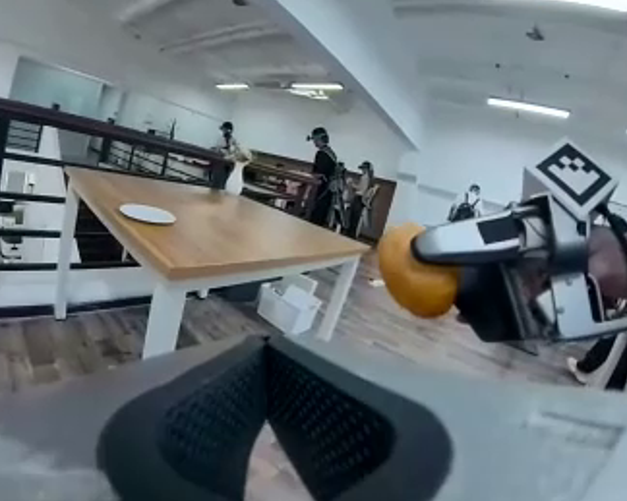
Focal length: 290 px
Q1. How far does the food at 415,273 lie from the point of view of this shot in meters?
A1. Estimated at 0.230 m.

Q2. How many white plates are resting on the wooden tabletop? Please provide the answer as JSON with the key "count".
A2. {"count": 1}

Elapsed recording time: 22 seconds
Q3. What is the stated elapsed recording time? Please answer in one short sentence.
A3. The elapsed recording time is 22 seconds.

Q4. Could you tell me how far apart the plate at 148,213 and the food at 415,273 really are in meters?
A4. Around 0.711 m, point to point.

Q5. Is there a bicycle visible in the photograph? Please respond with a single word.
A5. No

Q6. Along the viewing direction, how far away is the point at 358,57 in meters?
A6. 2.665 m.

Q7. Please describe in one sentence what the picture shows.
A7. The picture shows a gripper with a square black-and-white marker holding a rounded orange-brown object near a wooden-topped table, with several people standing in the background of a large white room and the dark jaws of another gripper in the foreground.

